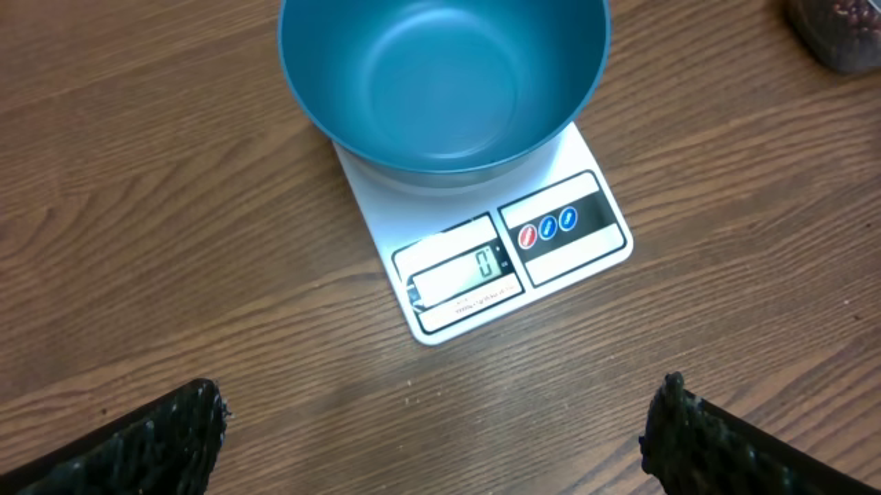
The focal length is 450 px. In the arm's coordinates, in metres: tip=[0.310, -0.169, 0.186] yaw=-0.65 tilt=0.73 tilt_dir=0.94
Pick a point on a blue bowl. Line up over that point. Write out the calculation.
Blue bowl: pixel (442, 83)
Spot straight below the gripper: (443, 385)
Gap right in the image ≈ -0.003 m
Gap up in the image ≈ 0.185 m
Image right, in the arm's axes = (cos(yaw), sin(yaw)) = (cos(-0.65), sin(-0.65)) = (0.796, -0.605)
Image up, in the arm's axes = (-sin(yaw), cos(yaw)) = (0.605, 0.796)
Move = gap right × image right + gap up × image up = -0.003 × (0.796, -0.605) + 0.185 × (0.605, 0.796) = (0.110, 0.149) m
Goal = tip + move = (0.310, -0.169) + (0.110, 0.149) = (0.420, -0.020) m
Distance to move = √(0.110² + 0.149²) = 0.185 m
Already lined up (within 0.02 m)? 0.185 ≥ 0.02, so no
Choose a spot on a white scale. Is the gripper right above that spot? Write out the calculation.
White scale: pixel (490, 242)
Spot straight below the gripper: (443, 385)
Gap right in the image ≈ 0.028 m
Gap up in the image ≈ 0.087 m
Image right, in the arm's axes = (cos(yaw), sin(yaw)) = (cos(-0.65), sin(-0.65)) = (0.796, -0.605)
Image up, in the arm's axes = (-sin(yaw), cos(yaw)) = (0.605, 0.796)
Move = gap right × image right + gap up × image up = 0.028 × (0.796, -0.605) + 0.087 × (0.605, 0.796) = (0.075, 0.052) m
Goal = tip + move = (0.310, -0.169) + (0.075, 0.052) = (0.385, -0.117) m
Distance to move = √(0.075² + 0.052²) = 0.091 m
Lined up (within 0.02 m)? 0.091 ≥ 0.02, so no
